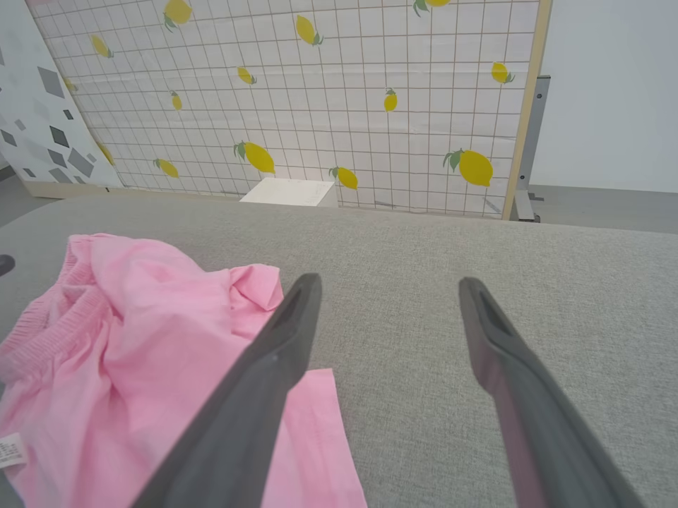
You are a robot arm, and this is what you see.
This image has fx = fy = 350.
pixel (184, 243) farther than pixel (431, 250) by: 6.0 cm
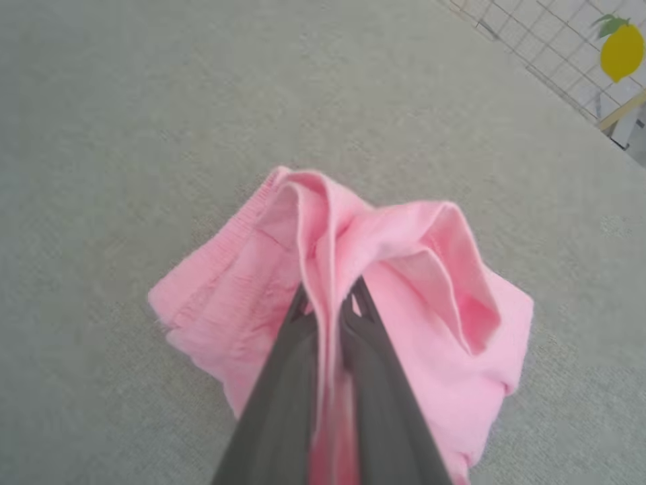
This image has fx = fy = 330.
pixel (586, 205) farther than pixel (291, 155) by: 3.7 cm
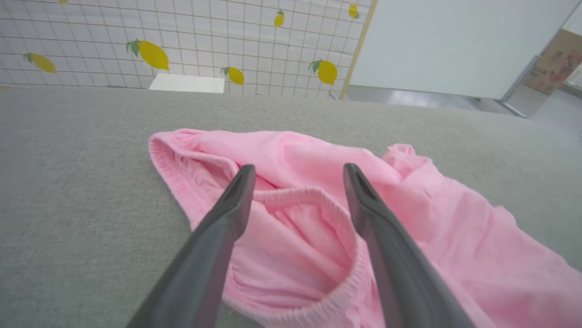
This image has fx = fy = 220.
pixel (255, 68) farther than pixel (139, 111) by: 52.7 cm
